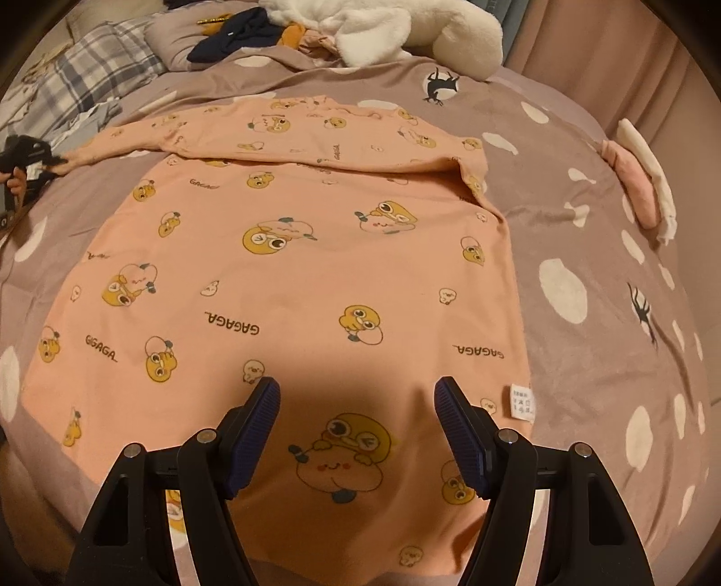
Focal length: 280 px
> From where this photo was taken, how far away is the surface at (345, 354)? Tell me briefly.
141 millimetres, roughly.
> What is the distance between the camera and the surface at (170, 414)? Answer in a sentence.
It's about 109 millimetres away.
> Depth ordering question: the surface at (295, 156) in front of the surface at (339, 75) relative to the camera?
yes
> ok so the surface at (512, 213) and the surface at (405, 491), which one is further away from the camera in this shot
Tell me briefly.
The surface at (512, 213).
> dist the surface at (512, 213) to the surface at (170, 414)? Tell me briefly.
Estimated: 314 millimetres.
